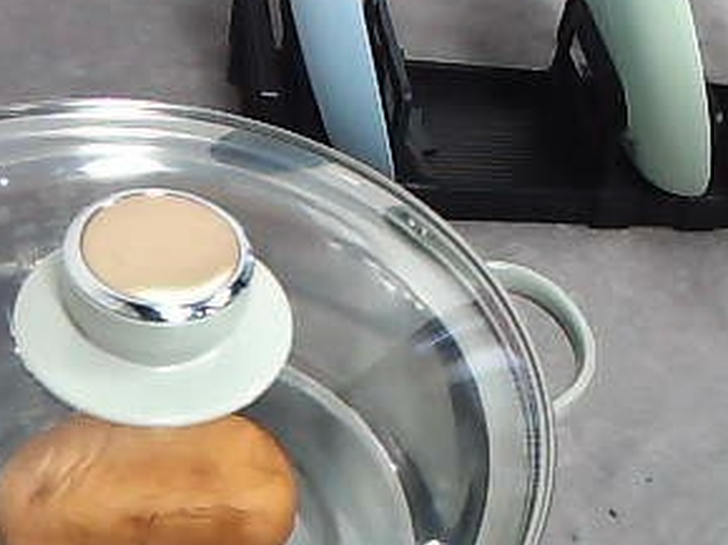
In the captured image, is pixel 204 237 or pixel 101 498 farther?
pixel 101 498

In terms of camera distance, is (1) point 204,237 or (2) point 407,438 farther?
(2) point 407,438

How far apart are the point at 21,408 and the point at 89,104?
0.369 feet

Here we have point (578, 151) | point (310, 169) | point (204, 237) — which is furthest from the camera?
point (578, 151)

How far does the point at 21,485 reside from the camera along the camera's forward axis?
365mm

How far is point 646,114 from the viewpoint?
58.2 centimetres

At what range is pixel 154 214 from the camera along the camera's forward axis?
30.6cm

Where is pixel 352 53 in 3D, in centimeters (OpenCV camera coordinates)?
(-0.4, -8.9, 48.2)

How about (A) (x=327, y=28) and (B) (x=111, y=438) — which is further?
(A) (x=327, y=28)

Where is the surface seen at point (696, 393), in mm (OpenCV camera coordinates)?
(167, 60, 559)

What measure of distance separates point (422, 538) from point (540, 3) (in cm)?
47.5

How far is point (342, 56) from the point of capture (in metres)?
0.483

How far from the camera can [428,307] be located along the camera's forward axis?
0.398 meters

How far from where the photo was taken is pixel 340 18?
47.4 cm

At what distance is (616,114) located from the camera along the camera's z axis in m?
0.591

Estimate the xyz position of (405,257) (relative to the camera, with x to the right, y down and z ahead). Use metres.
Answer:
(0.015, -0.005, 0.407)

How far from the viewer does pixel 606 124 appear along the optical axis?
1.986 feet

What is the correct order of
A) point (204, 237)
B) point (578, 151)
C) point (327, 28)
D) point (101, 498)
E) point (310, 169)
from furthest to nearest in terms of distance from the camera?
point (578, 151)
point (327, 28)
point (310, 169)
point (101, 498)
point (204, 237)

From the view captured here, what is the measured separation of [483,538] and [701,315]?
0.308 meters

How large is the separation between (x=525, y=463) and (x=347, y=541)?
11.0 cm

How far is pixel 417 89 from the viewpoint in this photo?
0.686 metres

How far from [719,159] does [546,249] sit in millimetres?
147

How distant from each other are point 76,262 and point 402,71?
32.1 cm
